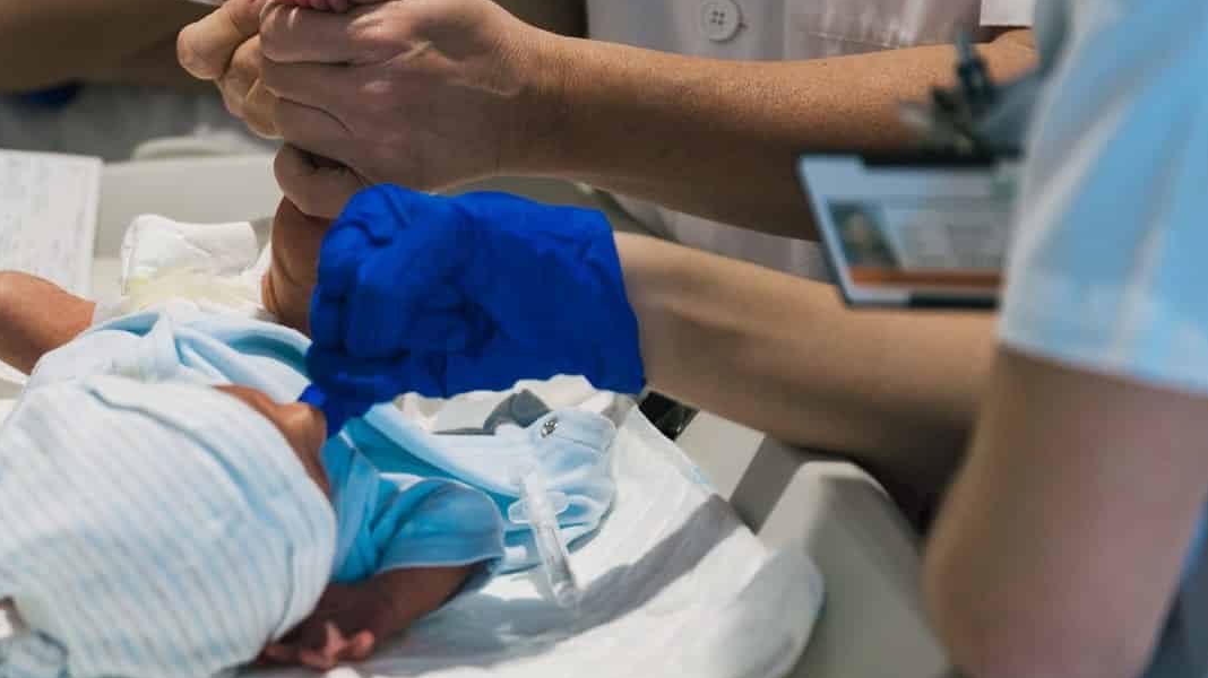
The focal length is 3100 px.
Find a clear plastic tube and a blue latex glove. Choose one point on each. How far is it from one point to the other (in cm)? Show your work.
Clear plastic tube: at (549, 539), depth ≈ 112.3 cm
Blue latex glove: at (465, 300), depth ≈ 108.4 cm
Offset in the image plane ≈ 9.4 cm
Depth offset = 112.3 − 108.4 = 3.9 cm
Distance = √(offset in the image plane² + depth offset²) = √(9.4² + 3.9²) = 10.2 cm
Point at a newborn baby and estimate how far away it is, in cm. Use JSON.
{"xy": [203, 501], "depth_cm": 104.2}
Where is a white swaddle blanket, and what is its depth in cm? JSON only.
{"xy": [438, 672], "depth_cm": 106.5}
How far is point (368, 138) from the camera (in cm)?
123.7
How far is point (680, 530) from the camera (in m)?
1.140
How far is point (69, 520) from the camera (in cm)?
104.0
